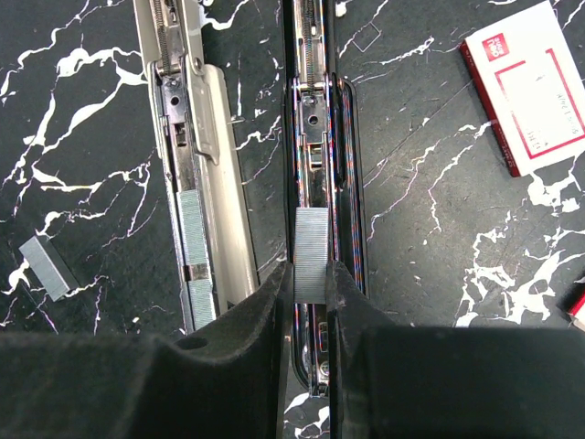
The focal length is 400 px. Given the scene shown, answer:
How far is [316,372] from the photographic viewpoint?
156 mm

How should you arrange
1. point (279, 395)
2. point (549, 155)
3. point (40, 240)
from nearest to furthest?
1. point (279, 395)
2. point (549, 155)
3. point (40, 240)

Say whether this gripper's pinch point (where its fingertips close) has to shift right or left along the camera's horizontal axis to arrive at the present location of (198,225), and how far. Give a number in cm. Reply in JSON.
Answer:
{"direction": "left", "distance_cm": 4.9}

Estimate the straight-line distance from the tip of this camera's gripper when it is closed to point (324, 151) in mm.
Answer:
54

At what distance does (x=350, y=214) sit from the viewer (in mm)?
183

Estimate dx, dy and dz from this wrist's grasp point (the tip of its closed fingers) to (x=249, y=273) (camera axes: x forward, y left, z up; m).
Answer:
(0.056, 0.028, -0.008)

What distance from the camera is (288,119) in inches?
7.37

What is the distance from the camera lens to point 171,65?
0.185 meters

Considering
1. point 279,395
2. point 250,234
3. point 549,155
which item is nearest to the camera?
point 279,395

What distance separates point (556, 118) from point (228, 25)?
0.165m

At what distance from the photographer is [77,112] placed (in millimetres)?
227

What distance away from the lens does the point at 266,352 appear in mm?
76

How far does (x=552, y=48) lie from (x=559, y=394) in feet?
0.614

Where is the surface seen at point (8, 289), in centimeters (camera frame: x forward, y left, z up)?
(24.1, 16.2, -4.0)

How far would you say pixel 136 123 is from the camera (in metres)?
0.220

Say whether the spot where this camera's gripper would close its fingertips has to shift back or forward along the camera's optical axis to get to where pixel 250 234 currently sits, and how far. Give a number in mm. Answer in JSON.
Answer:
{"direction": "forward", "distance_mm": 59}

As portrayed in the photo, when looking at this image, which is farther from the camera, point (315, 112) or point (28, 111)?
point (28, 111)

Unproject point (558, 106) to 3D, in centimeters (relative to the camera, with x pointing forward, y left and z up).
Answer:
(16.4, -11.8, 5.0)

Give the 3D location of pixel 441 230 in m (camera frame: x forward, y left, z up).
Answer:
(0.188, -0.073, -0.005)

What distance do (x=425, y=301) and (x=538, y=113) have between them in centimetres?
10.1

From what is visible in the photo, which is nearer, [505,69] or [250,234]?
[505,69]

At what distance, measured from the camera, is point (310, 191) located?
6.74 inches

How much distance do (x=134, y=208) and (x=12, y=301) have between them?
0.094 m

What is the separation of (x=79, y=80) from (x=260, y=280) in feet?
0.482

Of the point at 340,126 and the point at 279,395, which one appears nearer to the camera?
the point at 279,395

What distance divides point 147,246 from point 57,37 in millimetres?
125

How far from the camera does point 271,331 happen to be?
0.277 ft
